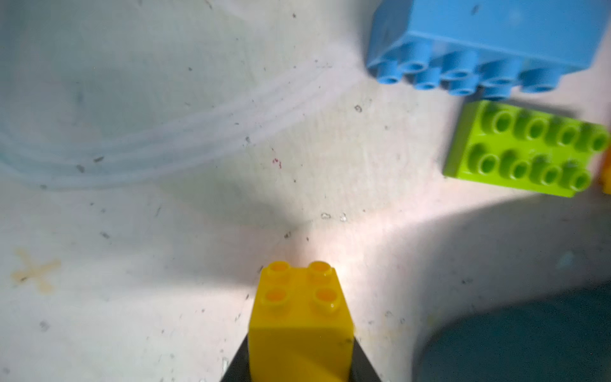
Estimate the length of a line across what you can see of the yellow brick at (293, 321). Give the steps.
Actual span: about 3.1 cm
Opposite edges: (250, 321), (352, 321)
Span in pixels = 352 - 250 = 102 px
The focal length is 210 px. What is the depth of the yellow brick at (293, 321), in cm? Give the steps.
Distance from the camera = focal length * actual span / span in pixels = 210 * 3.1 / 102 = 6.4 cm
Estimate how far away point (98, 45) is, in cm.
7.8
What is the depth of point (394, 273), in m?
0.117
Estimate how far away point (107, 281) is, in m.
0.104
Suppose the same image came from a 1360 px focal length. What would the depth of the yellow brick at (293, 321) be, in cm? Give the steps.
Distance from the camera = focal length * actual span / span in pixels = 1360 * 3.1 / 102 = 41.3 cm
